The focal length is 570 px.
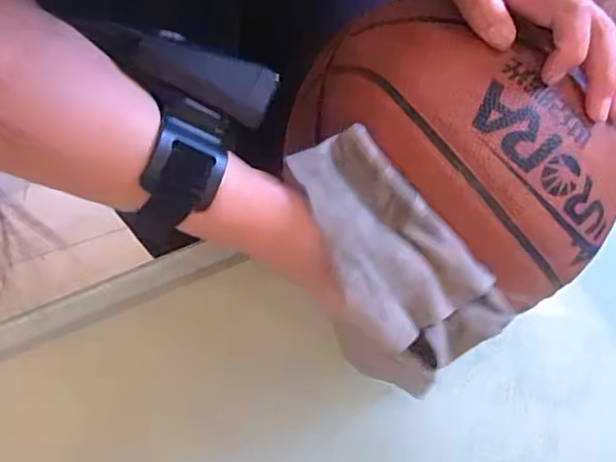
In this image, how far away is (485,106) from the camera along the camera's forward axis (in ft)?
0.990

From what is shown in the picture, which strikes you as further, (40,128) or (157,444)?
(157,444)

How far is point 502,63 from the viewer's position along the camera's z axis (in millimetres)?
305

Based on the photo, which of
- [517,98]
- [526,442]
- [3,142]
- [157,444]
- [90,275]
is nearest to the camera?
[3,142]

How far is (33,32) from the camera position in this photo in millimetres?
266

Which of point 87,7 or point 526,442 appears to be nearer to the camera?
point 87,7

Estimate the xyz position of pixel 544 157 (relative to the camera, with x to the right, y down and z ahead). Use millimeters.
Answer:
(127, -39, 302)

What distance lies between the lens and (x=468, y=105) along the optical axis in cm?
30.3

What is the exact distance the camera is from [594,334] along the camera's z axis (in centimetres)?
47.5

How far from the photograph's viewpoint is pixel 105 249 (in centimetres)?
103.8

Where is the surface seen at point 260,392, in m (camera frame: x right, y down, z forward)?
(-0.045, 0.152, 0.535)

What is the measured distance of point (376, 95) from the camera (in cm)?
32.7

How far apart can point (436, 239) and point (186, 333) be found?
31.9 centimetres

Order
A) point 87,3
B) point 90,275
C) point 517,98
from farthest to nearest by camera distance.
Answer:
point 90,275
point 87,3
point 517,98

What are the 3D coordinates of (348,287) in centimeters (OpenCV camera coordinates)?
(2.1, 2.9, 28.8)

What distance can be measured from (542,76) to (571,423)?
294 mm

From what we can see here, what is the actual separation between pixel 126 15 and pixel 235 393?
34.3 cm

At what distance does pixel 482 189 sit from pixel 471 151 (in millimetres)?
21

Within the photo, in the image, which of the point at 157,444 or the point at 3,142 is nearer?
the point at 3,142

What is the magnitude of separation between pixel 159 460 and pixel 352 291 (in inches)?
13.03

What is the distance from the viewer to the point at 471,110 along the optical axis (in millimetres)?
302

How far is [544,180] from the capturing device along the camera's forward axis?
0.305 metres

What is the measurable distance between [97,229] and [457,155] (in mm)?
868
